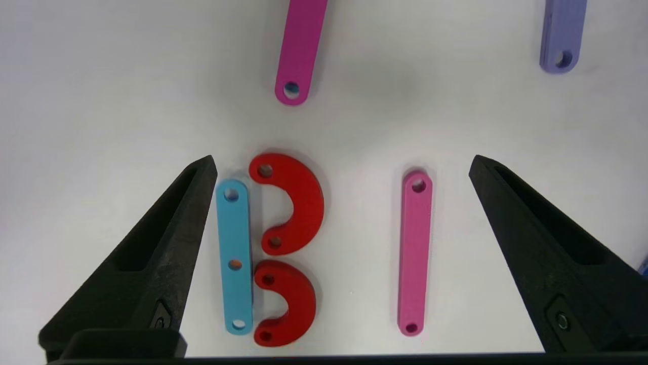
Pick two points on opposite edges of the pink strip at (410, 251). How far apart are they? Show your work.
Physical size ≈ 1.9 cm
Edge pixels: (399, 251), (428, 253)
Apparent size = √((428 − 399)² + (253 − 251)²) = 29 px
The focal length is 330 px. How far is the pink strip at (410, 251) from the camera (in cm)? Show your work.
Distance = focal length × physical size ÷ apparent size = 330 × 1.9 ÷ 29 = 21.6 cm
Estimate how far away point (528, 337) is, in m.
0.254
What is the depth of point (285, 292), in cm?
23.2
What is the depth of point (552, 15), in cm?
18.0
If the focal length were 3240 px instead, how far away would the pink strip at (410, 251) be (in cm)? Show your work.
Distance = focal length × physical size ÷ apparent size = 3240 × 1.9 ÷ 29 = 212.3 cm
